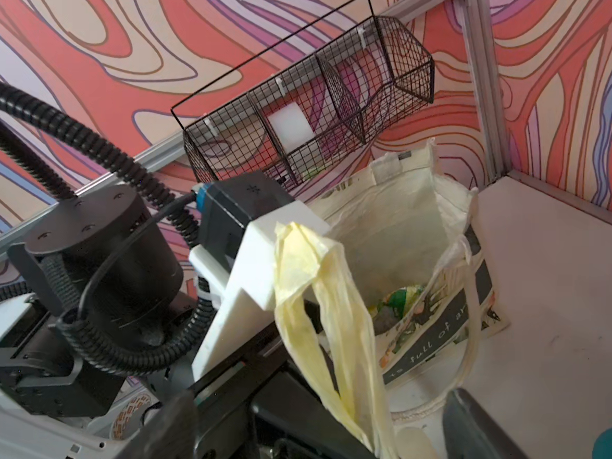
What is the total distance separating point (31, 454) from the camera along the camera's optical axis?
1.237 feet

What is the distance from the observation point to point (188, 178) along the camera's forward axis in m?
0.617

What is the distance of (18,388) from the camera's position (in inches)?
9.12

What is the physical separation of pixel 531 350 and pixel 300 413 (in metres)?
0.443

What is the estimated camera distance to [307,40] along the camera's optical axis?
1.863ft

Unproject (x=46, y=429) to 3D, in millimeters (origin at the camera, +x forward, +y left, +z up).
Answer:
(395, 275, -197)

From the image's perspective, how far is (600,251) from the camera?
51.5cm

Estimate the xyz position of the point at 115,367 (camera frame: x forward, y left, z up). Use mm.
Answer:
(172, 89, -60)

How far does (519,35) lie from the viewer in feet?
1.875

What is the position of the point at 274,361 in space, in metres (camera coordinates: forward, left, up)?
(0.169, 0.015, -0.057)

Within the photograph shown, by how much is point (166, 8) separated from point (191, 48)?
5.8 centimetres

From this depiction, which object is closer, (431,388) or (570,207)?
(431,388)

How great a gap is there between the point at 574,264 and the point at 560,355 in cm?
15.1

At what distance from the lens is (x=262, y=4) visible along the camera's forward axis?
531mm

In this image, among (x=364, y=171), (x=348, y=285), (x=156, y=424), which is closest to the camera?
(x=156, y=424)

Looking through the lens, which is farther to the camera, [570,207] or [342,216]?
[570,207]

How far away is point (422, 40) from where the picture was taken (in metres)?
0.621

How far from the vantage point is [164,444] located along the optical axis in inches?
3.14

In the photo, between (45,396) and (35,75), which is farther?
(35,75)

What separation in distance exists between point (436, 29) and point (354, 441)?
672 millimetres

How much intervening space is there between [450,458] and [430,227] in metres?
0.449

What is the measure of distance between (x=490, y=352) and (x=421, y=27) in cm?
52.0

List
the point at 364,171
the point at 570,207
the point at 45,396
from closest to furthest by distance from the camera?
the point at 45,396 → the point at 364,171 → the point at 570,207
